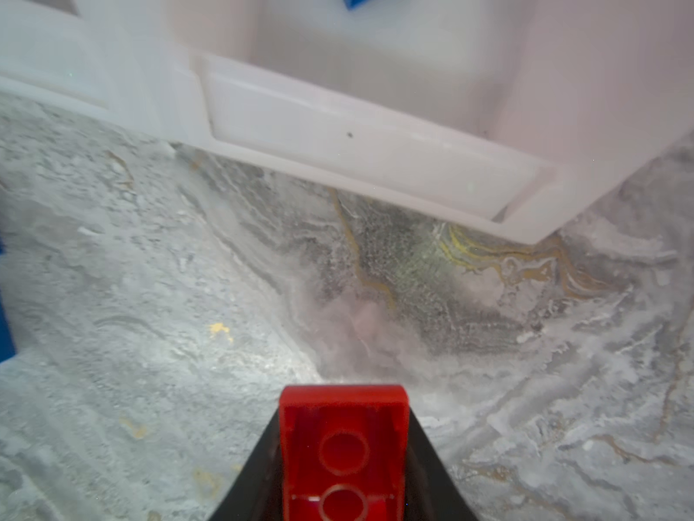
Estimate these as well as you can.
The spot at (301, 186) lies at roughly 12.1 centimetres from the camera.
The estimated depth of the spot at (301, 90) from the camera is 7.2 centimetres.
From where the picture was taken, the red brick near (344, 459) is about 7.3 centimetres away.
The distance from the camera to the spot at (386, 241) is 12.6 centimetres.
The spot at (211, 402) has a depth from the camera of 13.7 centimetres.
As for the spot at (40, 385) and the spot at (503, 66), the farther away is the spot at (40, 385).
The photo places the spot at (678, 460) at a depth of 14.7 centimetres.
